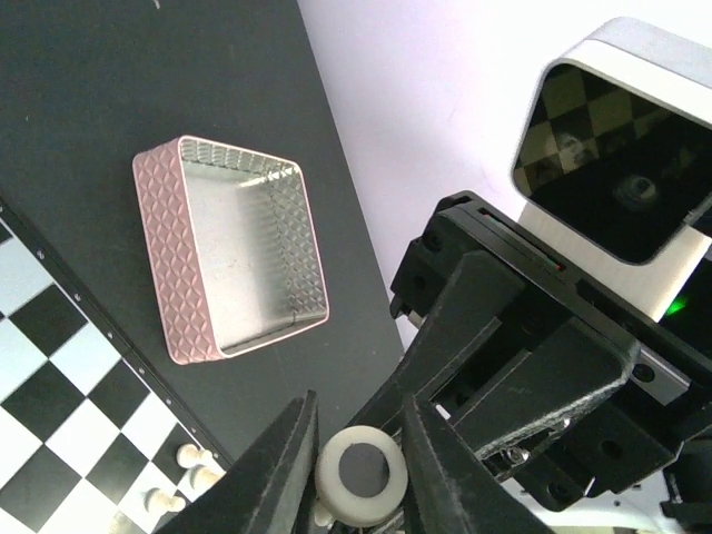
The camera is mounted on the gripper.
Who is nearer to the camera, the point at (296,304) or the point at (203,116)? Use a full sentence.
In the comparison between the point at (296,304) and the point at (203,116), the closer to the camera is the point at (203,116).
